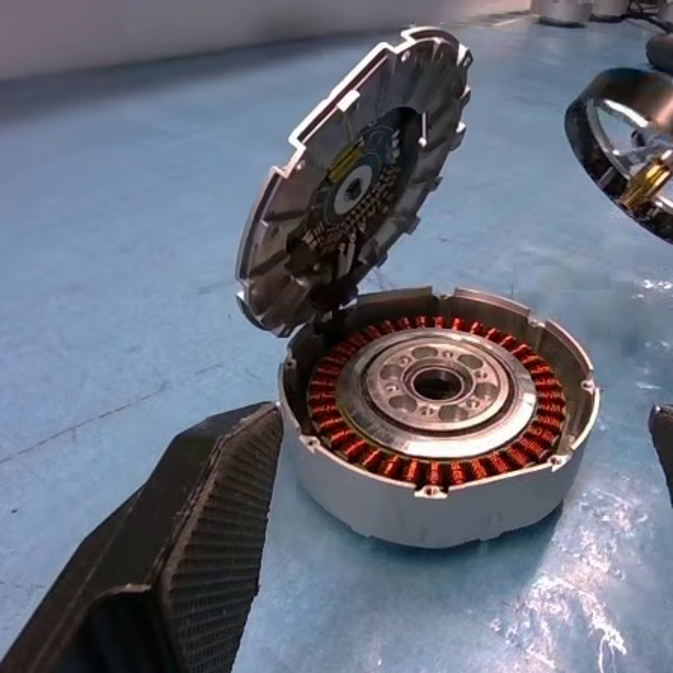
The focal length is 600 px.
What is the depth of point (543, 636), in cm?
14.5
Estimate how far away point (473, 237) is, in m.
0.311
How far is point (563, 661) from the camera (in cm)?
14.0
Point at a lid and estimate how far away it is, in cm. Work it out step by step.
Pixel: (374, 144)
Endpoints: (271, 331), (435, 29)
Apparent span = √((435 - 271)² + (331 - 29)²) = 344 px
True span ≈ 8.6 cm
Depth = focal length × true span / apparent span = 600 × 8.6 / 344 = 15.0 cm
